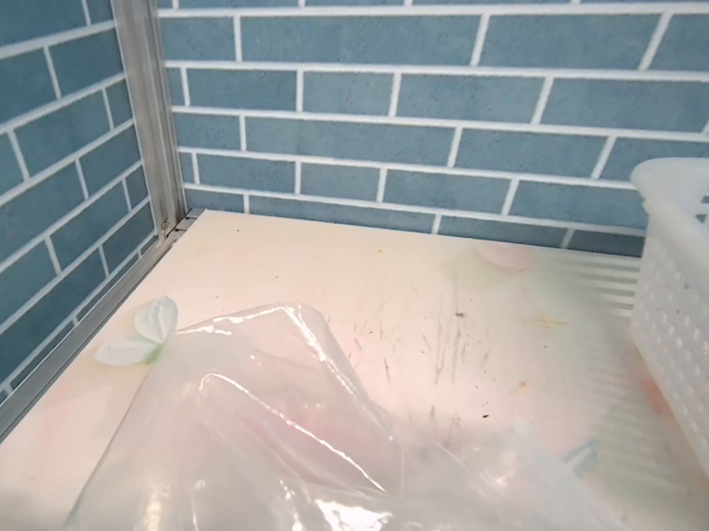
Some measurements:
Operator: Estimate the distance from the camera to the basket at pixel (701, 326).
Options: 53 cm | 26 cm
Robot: 26 cm
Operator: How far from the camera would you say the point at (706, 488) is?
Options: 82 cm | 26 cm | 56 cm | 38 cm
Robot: 26 cm
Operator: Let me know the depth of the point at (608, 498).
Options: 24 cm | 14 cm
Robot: 24 cm
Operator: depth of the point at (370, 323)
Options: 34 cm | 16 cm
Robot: 34 cm
